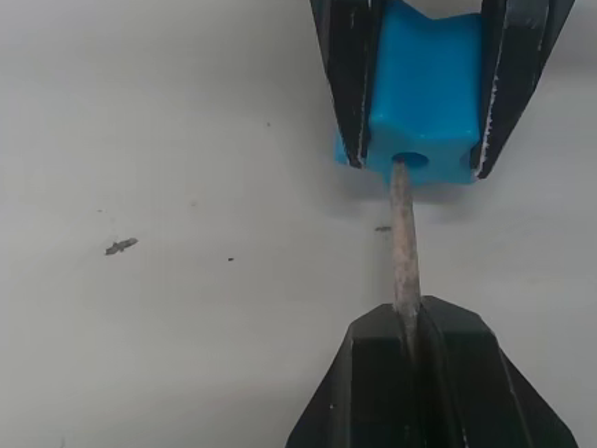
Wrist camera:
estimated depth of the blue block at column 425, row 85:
10.3 centimetres
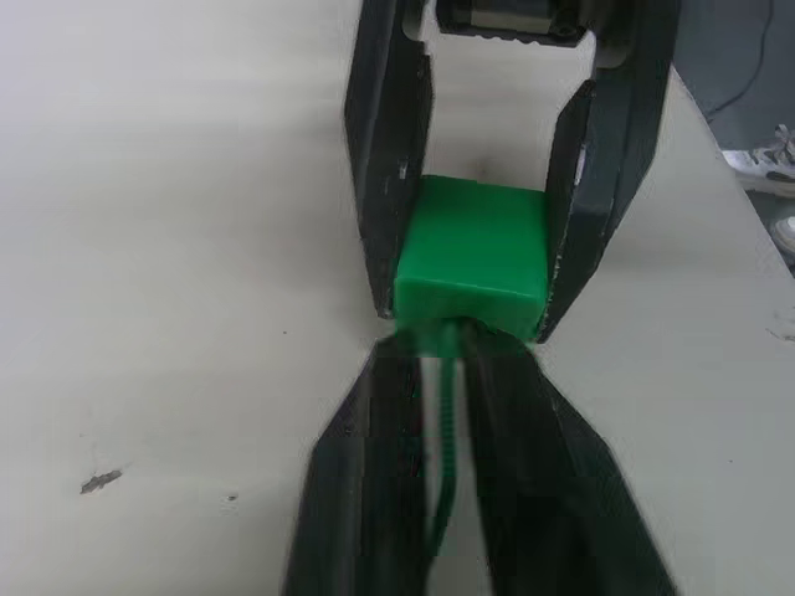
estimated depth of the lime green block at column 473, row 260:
8.9 centimetres
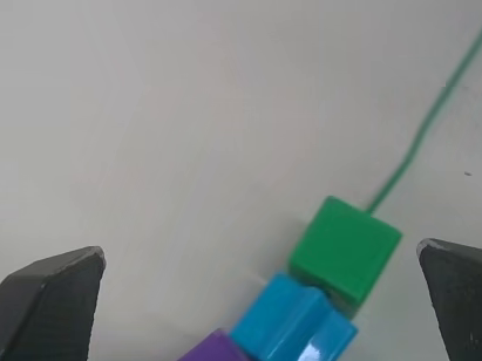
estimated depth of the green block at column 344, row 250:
15.6 centimetres
